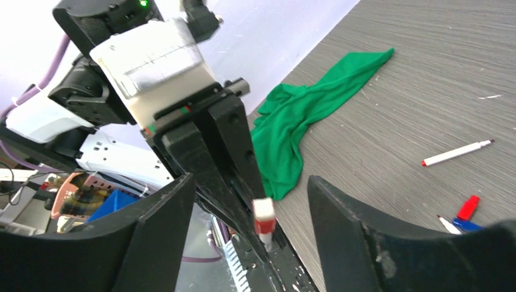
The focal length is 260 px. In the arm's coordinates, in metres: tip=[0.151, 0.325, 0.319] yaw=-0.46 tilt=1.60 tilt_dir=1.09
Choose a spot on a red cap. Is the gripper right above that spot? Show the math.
Red cap: pixel (465, 214)
Where the gripper would land: (396, 290)
Gap right in the image ≈ 0.107 m
Gap up in the image ≈ 0.064 m
Image right, in the arm's axes = (cos(yaw), sin(yaw)) = (cos(-0.46), sin(-0.46)) = (0.896, -0.444)
Image up, in the arm's axes = (-sin(yaw), cos(yaw)) = (0.444, 0.896)
Move = gap right × image right + gap up × image up = 0.107 × (0.896, -0.444) + 0.064 × (0.444, 0.896) = (0.124, 0.010) m
Goal = tip + move = (0.151, 0.325) + (0.124, 0.010) = (0.275, 0.335) m
Length of the move = √(0.124² + 0.010²) = 0.124 m
Lined up (within 0.02 m)? 0.124 ≥ 0.02, so no
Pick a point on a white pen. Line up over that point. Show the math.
White pen: pixel (475, 146)
Where the gripper would land: (396, 290)
Gap right in the image ≈ 0.159 m
Gap up in the image ≈ 0.150 m
Image right, in the arm's axes = (cos(yaw), sin(yaw)) = (cos(-0.46), sin(-0.46)) = (0.896, -0.444)
Image up, in the arm's axes = (-sin(yaw), cos(yaw)) = (0.444, 0.896)
Move = gap right × image right + gap up × image up = 0.159 × (0.896, -0.444) + 0.150 × (0.444, 0.896) = (0.209, 0.064) m
Goal = tip + move = (0.151, 0.325) + (0.209, 0.064) = (0.360, 0.389) m
Length of the move = √(0.209² + 0.064²) = 0.219 m
Lined up already (within 0.02 m)? 0.219 ≥ 0.02, so no
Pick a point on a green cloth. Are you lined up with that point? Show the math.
Green cloth: pixel (296, 106)
Where the gripper would land: (396, 290)
Gap right in the image ≈ -0.067 m
Gap up in the image ≈ 0.355 m
Image right, in the arm's axes = (cos(yaw), sin(yaw)) = (cos(-0.46), sin(-0.46)) = (0.896, -0.444)
Image up, in the arm's axes = (-sin(yaw), cos(yaw)) = (0.444, 0.896)
Move = gap right × image right + gap up × image up = -0.067 × (0.896, -0.444) + 0.355 × (0.444, 0.896) = (0.098, 0.348) m
Goal = tip + move = (0.151, 0.325) + (0.098, 0.348) = (0.249, 0.673) m
Length of the move = √(0.098² + 0.348²) = 0.362 m
Lined up (within 0.02 m)? 0.362 ≥ 0.02, so no
